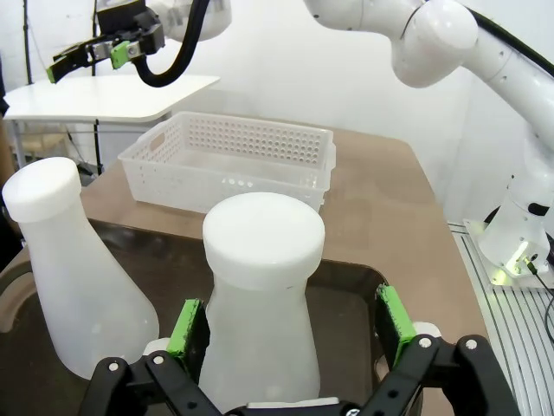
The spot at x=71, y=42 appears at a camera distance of 4.8 feet.
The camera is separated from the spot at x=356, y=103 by 4.1 feet.
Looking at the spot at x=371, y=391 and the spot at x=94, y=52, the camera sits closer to the spot at x=371, y=391.
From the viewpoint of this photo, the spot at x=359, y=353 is 0.9 feet away.
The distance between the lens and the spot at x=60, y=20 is 4.6 feet.
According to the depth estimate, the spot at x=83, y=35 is 4.7 feet from the camera.
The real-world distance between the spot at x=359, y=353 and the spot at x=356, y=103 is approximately 3.8 feet.
